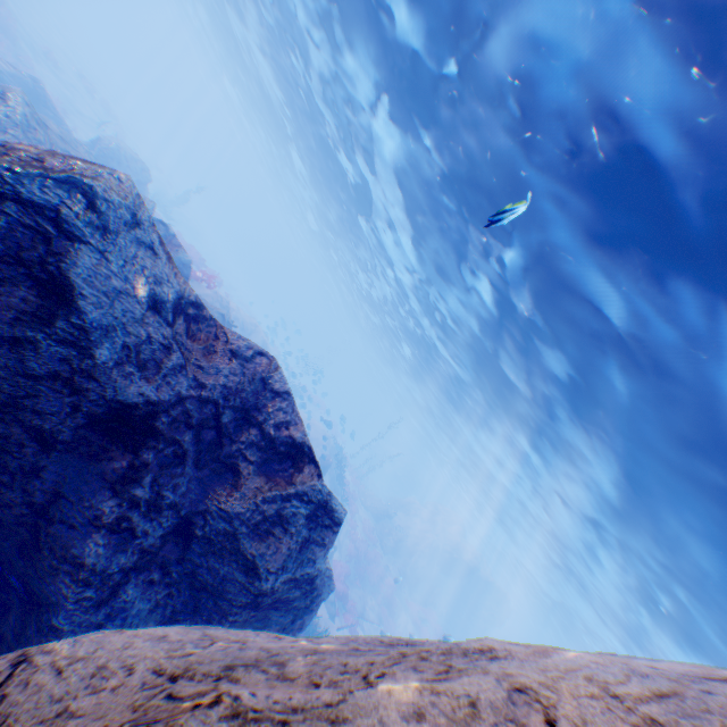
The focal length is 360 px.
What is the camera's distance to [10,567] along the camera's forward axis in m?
3.45

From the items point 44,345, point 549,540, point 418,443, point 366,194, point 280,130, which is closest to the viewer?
point 44,345

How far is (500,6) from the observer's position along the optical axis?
7.18 meters

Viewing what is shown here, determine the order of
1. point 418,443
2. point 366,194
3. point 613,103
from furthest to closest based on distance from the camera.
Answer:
point 418,443 > point 366,194 > point 613,103

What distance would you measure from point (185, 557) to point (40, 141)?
9.06 metres

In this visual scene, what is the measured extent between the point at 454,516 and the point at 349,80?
4165 cm

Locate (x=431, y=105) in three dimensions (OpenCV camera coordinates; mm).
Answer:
(2013, -7698, 10828)

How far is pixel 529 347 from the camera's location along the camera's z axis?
13148 mm

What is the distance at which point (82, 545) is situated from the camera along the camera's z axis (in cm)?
323

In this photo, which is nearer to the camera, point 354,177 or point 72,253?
point 72,253

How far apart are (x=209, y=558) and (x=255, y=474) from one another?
0.96m

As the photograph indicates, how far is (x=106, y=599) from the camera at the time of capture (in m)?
3.34

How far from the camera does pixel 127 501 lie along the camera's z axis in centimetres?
339

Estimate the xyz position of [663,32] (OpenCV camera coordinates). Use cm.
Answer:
(427, -471, 517)

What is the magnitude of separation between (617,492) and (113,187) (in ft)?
53.4

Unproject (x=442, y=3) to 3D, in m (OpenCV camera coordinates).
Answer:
(1.83, -8.35, 8.45)

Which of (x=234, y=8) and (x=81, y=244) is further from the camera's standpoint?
(x=234, y=8)

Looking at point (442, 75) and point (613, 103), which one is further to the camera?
point (442, 75)

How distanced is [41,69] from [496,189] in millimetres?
32713

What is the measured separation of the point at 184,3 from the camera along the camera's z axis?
41969mm

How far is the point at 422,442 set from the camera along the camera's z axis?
6341 centimetres

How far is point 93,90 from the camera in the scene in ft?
104

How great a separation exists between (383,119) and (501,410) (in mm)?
14558
